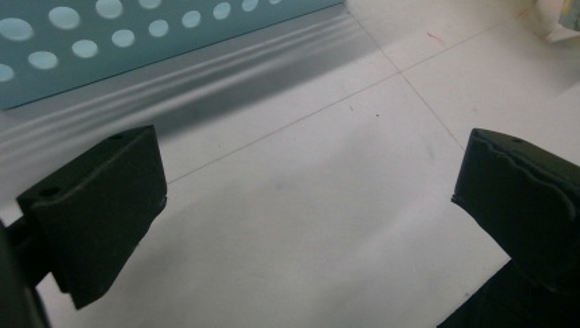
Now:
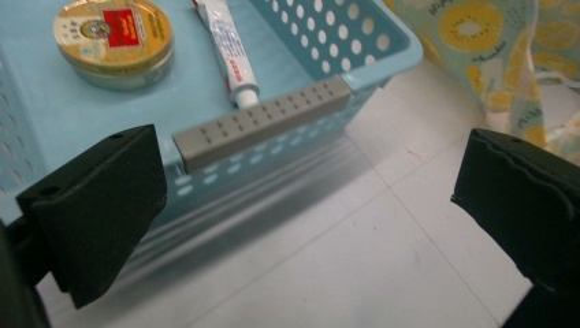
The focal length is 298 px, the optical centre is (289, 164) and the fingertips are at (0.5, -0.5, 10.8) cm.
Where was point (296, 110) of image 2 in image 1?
out of view
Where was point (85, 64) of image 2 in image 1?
out of view
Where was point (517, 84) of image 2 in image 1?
out of view
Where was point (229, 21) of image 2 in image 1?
out of view
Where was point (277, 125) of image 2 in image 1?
out of view
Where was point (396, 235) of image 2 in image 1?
[404, 125]
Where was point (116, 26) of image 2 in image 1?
out of view
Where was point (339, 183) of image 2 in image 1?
[335, 63]
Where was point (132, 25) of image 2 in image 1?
out of view
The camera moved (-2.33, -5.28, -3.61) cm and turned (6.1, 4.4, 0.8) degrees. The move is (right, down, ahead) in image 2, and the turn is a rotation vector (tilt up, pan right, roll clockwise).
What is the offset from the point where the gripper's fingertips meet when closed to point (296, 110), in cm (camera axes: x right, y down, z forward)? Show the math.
Match in image 1: out of view, so can't triangulate
Depth by eye ~ 12.6 cm
Right of the camera = (x - centre x) * depth / focal length = (296 - 289) * 12.6 / 298 = 0.3 cm
Down from the camera = (y - centre y) * depth / focal length = (110 - 164) * 12.6 / 298 = -2.3 cm
From the fingertips = (right, down, depth) - fingertips = (0.3, -2.3, 12.6) - (0.5, -0.5, 10.8) = (-0.2, -1.8, 1.8) cm
Would closing now pinch that exact spot? no
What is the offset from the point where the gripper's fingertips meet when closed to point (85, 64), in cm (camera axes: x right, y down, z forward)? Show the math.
Match in image 1: out of view, so can't triangulate
Depth by eye ~ 18.0 cm
Right of the camera ~ -12.5 cm
Down from the camera ~ -6.1 cm
From the fingertips = (right, down, depth) - fingertips = (-12.5, -6.1, 18.0) - (0.5, -0.5, 10.8) = (-13.0, -5.6, 7.2) cm
Would closing now pinch that exact spot? no
